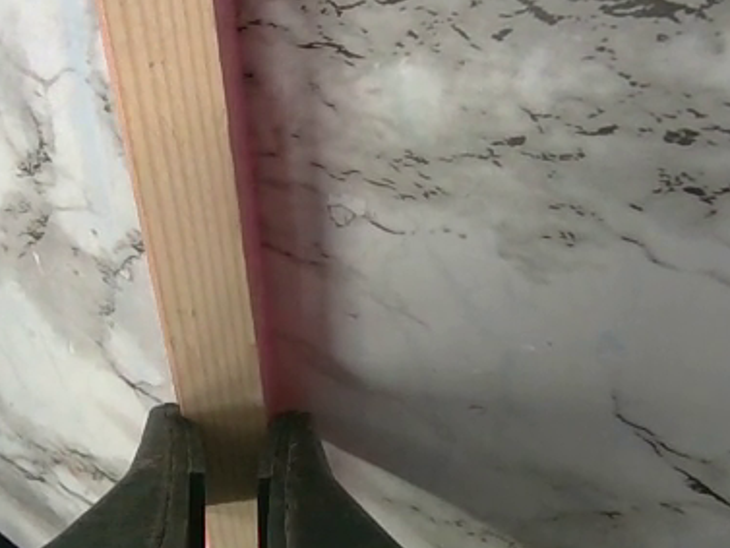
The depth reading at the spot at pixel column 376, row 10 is 10.4 centimeters.
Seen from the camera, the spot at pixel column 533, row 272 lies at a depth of 10.8 centimeters.
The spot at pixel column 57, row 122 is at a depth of 15.5 centimeters.
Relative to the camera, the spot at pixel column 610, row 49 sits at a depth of 9.0 centimeters.
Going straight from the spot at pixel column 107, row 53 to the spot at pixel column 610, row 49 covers 6.3 centimeters.
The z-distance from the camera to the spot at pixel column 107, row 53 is 10.1 centimeters.
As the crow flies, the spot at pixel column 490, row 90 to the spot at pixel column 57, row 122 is 9.8 centimeters.
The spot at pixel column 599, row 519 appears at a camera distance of 12.1 centimeters.
